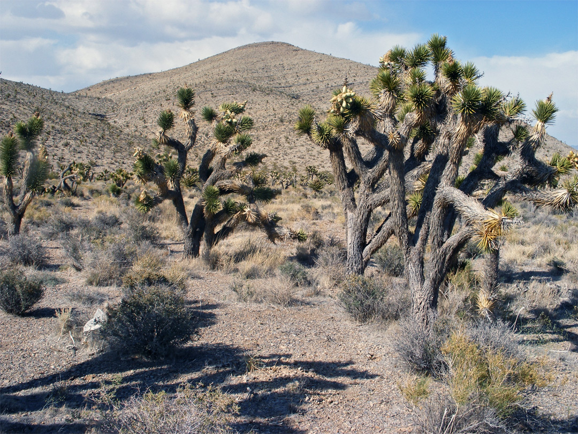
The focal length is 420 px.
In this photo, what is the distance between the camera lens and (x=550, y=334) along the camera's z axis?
22.8 ft

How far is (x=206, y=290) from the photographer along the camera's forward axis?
28.3 feet

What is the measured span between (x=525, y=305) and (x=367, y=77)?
58301 mm

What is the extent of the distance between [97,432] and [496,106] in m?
6.37

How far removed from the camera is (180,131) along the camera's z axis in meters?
45.8

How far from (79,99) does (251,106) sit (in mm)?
20710

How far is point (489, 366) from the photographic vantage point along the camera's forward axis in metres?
4.18

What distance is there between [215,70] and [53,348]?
229 feet

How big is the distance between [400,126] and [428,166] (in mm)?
1142

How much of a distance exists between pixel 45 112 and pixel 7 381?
39.0 meters

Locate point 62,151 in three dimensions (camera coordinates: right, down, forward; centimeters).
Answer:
(-1704, -490, 3152)

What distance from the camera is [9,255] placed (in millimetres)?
9414

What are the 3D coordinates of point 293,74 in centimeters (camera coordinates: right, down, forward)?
(64, -2278, 6706)

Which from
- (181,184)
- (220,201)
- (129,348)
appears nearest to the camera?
(129,348)

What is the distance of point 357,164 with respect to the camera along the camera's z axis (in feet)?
28.1

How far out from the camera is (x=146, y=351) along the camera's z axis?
5398mm

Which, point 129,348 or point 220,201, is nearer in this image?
point 129,348

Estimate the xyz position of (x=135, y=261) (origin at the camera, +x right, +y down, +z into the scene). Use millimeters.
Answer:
(-3440, 999, 9352)

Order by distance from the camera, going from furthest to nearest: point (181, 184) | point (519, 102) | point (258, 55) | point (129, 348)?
point (258, 55) → point (181, 184) → point (519, 102) → point (129, 348)

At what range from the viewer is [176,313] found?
18.6 ft

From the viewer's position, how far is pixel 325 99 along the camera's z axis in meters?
53.2

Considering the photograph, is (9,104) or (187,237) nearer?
(187,237)

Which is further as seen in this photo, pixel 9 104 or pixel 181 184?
pixel 9 104
